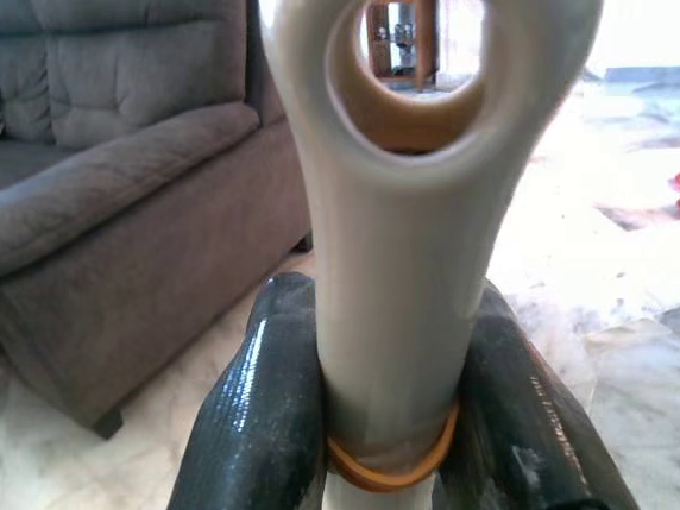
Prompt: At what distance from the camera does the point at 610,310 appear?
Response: about 113.7 centimeters

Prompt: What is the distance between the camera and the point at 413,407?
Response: about 6.3 centimeters

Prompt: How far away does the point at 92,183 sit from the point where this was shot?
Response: about 85.1 centimeters

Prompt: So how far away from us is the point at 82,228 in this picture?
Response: about 83.3 centimeters

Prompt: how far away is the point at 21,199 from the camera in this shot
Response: about 82.3 centimeters

